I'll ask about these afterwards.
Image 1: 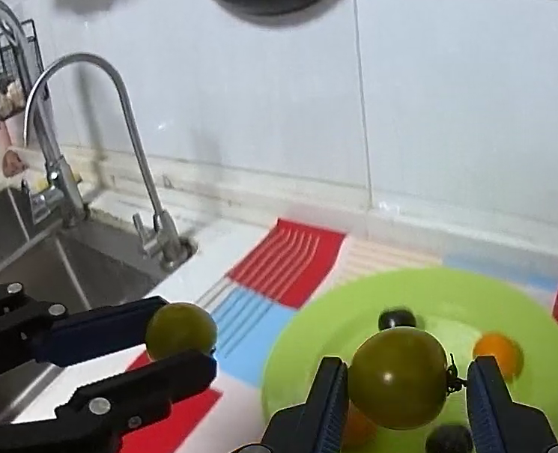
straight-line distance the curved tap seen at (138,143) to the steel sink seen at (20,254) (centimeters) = 35.5
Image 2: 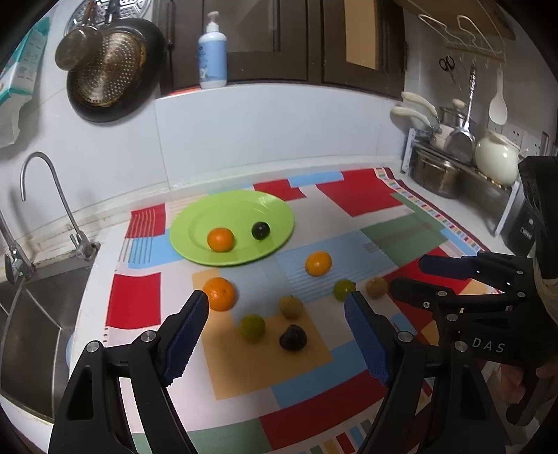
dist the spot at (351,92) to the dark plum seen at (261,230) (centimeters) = 43.3
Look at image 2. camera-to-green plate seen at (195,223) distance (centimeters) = 37.6
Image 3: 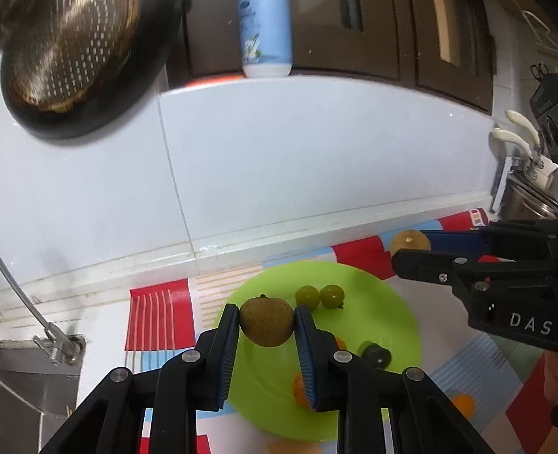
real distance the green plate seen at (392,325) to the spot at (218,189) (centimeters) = 25.1
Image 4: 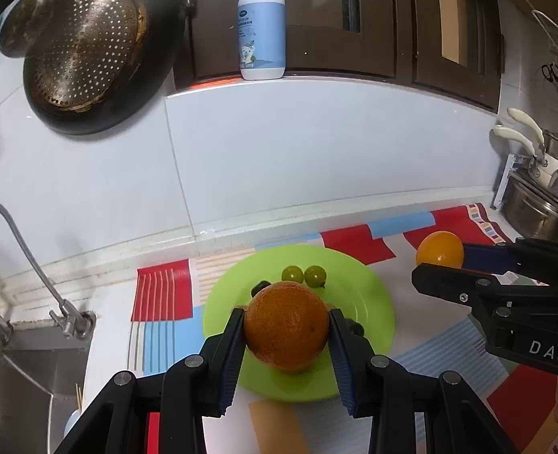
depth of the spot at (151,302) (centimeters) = 29.0
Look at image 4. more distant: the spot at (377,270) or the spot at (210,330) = spot at (377,270)
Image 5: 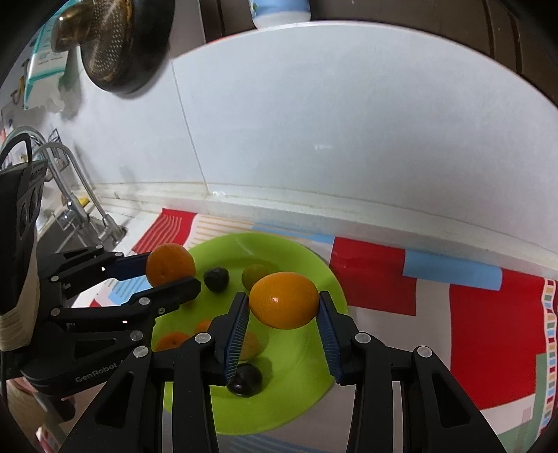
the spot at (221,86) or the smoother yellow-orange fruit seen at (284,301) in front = smoother yellow-orange fruit seen at (284,301)
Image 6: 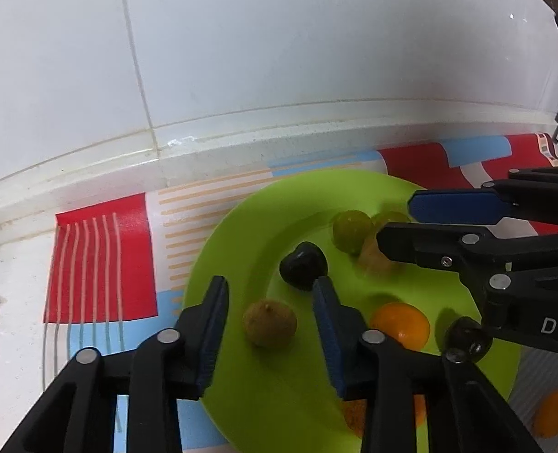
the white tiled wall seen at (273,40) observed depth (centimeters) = 16.1
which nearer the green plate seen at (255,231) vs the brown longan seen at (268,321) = brown longan
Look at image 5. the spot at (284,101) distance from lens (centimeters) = 17.3
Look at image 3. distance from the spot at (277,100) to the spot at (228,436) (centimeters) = 33.5
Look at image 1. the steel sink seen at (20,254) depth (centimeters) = 65.7
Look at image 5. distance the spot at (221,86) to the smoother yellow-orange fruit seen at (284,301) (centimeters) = 21.4
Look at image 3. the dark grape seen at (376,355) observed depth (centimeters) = 18.4
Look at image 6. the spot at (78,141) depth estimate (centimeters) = 16.7
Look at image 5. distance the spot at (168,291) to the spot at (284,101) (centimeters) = 18.8
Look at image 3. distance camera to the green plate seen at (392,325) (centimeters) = 22.9
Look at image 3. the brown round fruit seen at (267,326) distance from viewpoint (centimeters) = 10.0
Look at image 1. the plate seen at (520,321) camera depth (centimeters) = 30.3
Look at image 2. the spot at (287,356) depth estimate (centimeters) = 19.8
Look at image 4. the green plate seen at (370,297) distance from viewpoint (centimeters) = 27.4
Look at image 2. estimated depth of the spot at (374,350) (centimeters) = 7.1
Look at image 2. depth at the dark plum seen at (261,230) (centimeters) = 32.9
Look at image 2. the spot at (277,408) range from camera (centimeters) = 15.3
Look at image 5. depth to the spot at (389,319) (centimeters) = 18.3
